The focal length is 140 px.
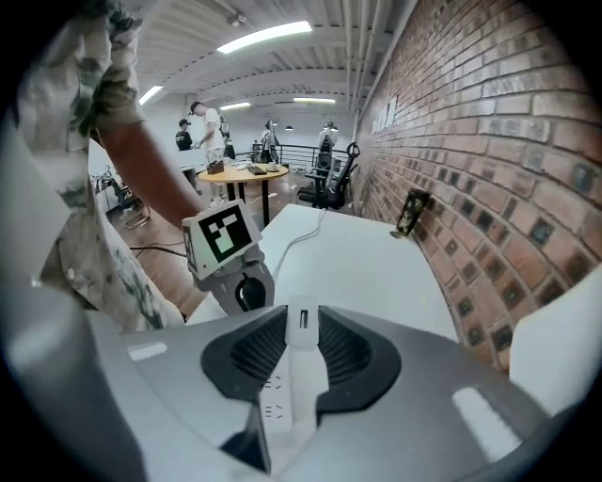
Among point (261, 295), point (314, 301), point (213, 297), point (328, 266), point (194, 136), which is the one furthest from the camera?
point (194, 136)

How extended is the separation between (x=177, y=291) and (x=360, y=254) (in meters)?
1.684

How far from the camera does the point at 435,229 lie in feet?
1.252

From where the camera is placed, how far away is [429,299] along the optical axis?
27.9 cm

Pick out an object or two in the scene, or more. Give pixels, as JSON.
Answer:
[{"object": "white charger", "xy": [302, 348]}, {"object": "brick wall", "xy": [488, 141]}]

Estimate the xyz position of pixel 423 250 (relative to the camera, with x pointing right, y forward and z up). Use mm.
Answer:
(439, 426, -48)

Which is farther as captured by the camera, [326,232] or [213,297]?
[326,232]

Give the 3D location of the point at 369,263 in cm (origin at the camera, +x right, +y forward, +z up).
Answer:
(19.2, 38.8, -7.4)

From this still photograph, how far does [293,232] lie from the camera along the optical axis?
49.6 cm

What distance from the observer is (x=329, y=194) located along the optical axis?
164.4 cm

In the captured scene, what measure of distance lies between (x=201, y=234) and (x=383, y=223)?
66.1cm

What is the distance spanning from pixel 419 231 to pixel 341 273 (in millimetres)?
405

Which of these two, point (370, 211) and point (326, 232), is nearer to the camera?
point (326, 232)

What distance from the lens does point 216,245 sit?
5.41 inches

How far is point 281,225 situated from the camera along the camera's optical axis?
52.8 centimetres

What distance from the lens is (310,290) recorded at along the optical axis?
1.014 feet

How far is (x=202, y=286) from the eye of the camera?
148mm

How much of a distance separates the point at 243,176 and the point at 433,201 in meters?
1.329
